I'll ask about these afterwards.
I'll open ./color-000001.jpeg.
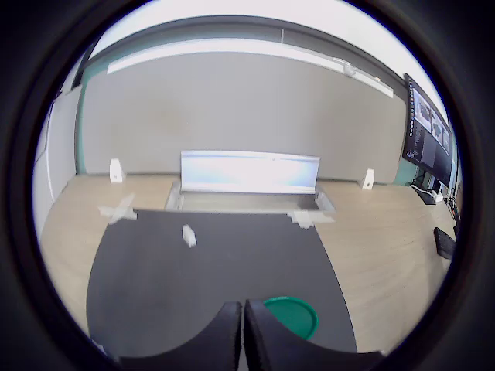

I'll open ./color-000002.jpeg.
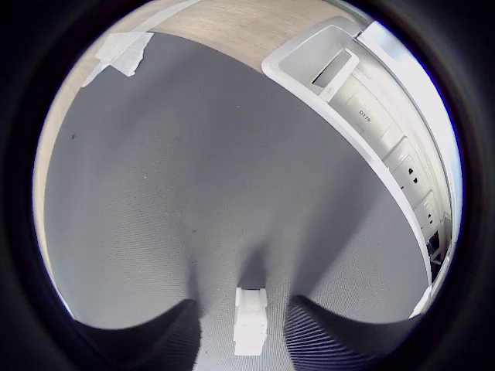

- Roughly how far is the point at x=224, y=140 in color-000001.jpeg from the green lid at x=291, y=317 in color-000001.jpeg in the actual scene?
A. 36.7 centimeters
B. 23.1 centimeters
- A
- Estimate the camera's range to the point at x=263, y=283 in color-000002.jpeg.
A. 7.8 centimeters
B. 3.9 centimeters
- A
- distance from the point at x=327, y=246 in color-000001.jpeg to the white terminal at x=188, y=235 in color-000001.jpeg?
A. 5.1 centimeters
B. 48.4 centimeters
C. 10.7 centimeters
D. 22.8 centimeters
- D
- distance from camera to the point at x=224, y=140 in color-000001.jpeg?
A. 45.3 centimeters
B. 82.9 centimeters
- A
